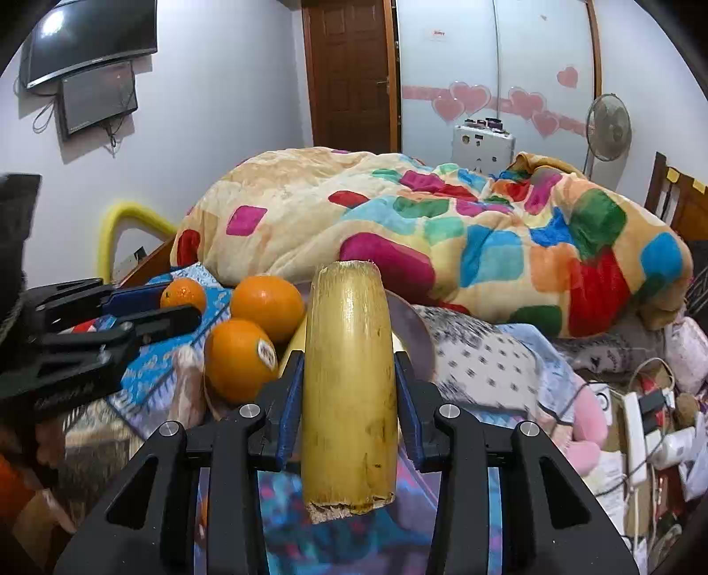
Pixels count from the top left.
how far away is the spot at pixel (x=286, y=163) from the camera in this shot 28.2 in
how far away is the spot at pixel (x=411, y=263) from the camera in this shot 15.6 in
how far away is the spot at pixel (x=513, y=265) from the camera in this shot 15.7 in
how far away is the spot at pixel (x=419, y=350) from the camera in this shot 8.4 in
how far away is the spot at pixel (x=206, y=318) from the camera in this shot 11.4 in
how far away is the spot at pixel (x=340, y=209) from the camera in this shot 21.4 in
